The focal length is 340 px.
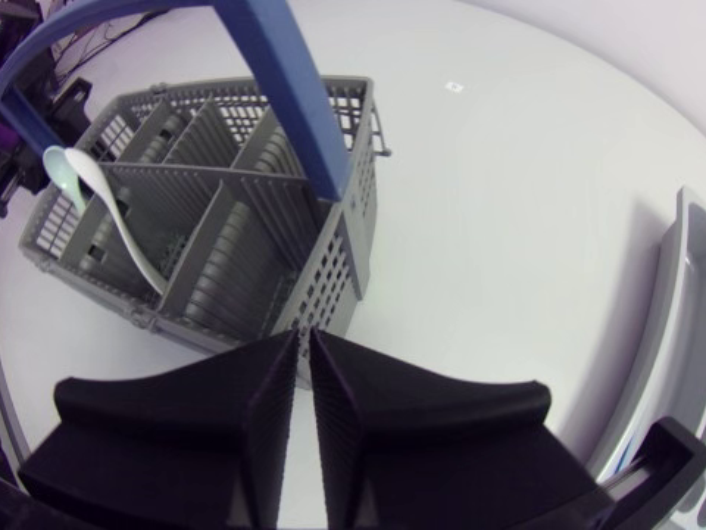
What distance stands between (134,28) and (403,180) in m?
0.971

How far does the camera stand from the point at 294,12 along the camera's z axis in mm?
456

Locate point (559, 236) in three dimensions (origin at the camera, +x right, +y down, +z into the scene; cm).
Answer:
(17.0, -2.1, 23.5)

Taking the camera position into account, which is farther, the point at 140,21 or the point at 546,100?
the point at 140,21

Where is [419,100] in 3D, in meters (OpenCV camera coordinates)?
(0.074, -0.167, 0.313)

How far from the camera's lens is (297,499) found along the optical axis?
0.179 metres

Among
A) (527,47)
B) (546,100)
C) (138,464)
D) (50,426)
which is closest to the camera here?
(138,464)

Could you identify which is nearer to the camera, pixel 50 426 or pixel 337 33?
pixel 50 426

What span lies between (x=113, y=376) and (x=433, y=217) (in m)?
0.300

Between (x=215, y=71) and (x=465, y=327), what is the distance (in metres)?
0.458

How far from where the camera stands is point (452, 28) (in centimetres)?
37.7

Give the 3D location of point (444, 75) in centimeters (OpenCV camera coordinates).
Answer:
(11.2, -21.2, 32.9)

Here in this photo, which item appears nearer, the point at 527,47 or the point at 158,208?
the point at 158,208

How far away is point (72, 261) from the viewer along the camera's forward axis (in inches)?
6.46

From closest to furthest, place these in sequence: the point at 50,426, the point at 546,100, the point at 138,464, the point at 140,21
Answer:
the point at 138,464, the point at 50,426, the point at 546,100, the point at 140,21

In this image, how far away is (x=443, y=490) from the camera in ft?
0.118

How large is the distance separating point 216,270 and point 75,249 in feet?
0.361

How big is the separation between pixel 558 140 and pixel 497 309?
194 millimetres

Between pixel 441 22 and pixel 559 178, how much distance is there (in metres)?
0.310

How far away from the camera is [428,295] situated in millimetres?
230

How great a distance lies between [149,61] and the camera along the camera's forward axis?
473mm

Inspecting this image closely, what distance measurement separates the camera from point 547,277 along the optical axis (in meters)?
0.223

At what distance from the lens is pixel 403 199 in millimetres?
265
